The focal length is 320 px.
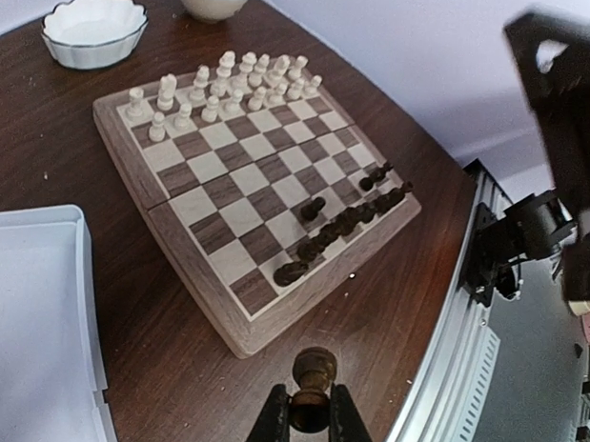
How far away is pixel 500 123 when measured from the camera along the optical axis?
0.50m

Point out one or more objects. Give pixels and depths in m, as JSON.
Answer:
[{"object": "board", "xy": [242, 216], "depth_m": 0.278}]

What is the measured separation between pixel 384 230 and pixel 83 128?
13.53 inches

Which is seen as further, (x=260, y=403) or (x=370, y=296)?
(x=370, y=296)

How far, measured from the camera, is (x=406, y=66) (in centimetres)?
53.7

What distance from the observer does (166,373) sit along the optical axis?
21.6 centimetres

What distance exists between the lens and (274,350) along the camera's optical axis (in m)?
0.26

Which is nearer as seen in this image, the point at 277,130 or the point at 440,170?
the point at 277,130

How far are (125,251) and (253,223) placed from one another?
115 mm

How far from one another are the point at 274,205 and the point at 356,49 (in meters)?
0.45

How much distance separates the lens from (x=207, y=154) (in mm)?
292

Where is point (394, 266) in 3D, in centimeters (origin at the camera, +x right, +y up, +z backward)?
(11.6, -5.2, -35.9)

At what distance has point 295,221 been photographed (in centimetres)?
29.9

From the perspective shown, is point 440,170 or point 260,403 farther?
point 440,170

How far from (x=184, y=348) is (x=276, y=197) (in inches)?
6.25

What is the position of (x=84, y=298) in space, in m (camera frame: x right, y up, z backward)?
(-0.142, -0.050, -0.180)

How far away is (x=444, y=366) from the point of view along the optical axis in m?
0.32

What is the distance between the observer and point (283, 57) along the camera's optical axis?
0.36m
